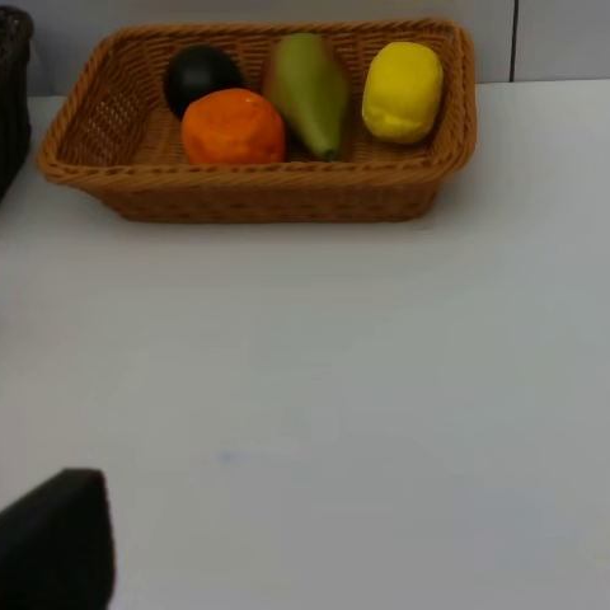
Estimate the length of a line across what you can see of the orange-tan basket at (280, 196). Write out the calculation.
True size ~ 29.3 cm
Edge pixels: (49, 128), (476, 118)
Apparent size = sqrt((476 - 49)**2 + (128 - 118)**2) = 427 px
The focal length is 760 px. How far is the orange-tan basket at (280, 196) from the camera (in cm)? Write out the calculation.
Distance from the camera = focal length * true size / apparent size = 760 * 29.3 / 427 = 52.1 cm
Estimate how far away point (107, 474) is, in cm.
42.9
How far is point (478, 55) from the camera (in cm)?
64.9
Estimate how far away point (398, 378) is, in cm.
46.2
